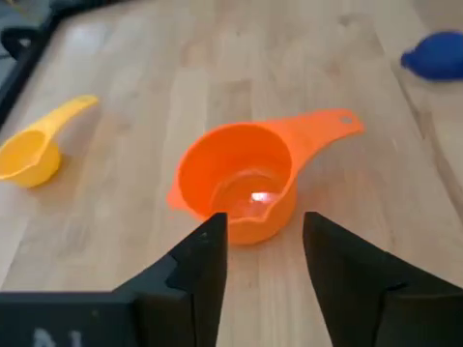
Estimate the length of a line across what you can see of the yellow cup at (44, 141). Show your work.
Actual size ≈ 5.4 cm
Edges: (33, 124), (59, 165)
Size in pixels = √((59 − 33)² + (165 − 124)²) = 49 px
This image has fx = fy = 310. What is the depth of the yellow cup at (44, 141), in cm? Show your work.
Depth = focal length × actual size ÷ size in pixels = 310 × 5.4 ÷ 49 = 34.2 cm
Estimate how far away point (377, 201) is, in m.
0.230
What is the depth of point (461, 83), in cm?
26.9
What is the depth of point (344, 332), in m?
0.076
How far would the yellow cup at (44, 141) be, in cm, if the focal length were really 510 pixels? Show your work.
Depth = focal length × actual size ÷ size in pixels = 510 × 5.4 ÷ 49 = 56.2 cm
